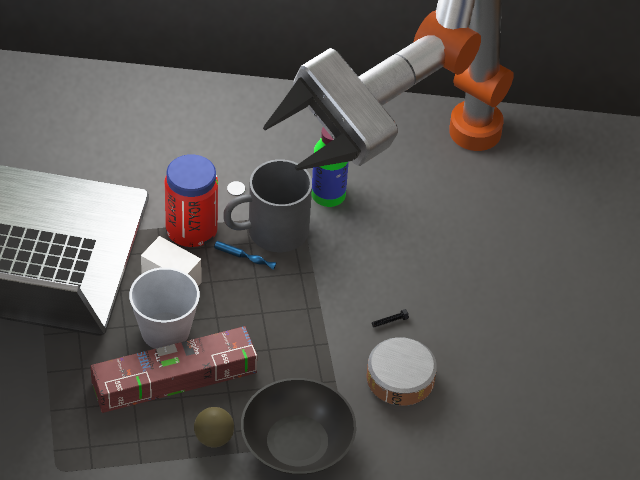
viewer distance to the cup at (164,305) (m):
2.44
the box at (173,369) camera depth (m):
2.35
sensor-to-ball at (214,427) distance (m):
2.29
